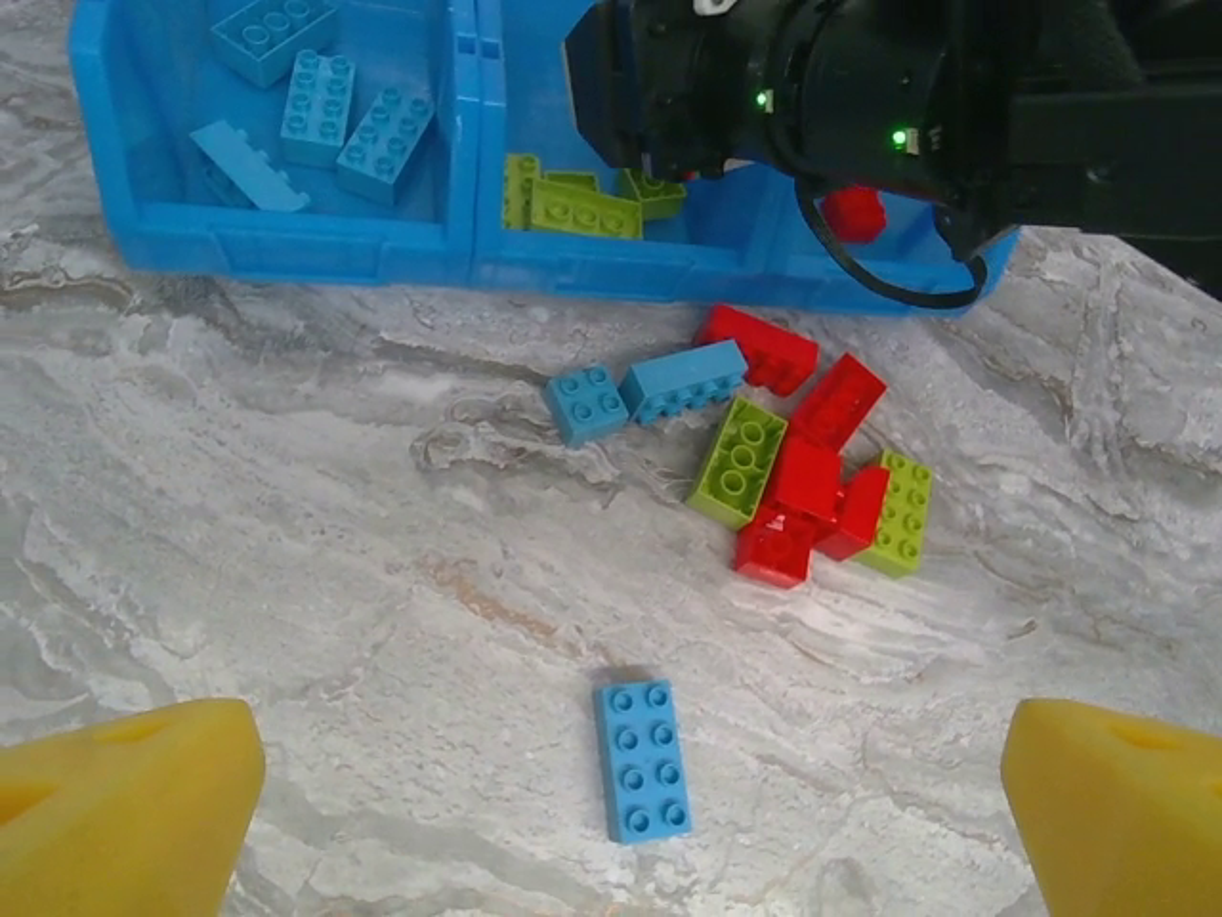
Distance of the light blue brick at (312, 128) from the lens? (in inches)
The distance from the camera to the light blue brick at (312, 128) is 15.5 in.

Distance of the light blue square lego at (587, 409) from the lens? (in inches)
The distance from the camera to the light blue square lego at (587, 409) is 14.8 in.

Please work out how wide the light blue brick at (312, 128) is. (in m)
Width-wise, the light blue brick at (312, 128) comes in at 0.031 m.

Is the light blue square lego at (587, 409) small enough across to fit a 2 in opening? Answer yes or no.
Yes.

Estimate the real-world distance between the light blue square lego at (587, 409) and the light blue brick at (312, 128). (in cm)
The actual distance between the light blue square lego at (587, 409) and the light blue brick at (312, 128) is close to 21.1 cm.

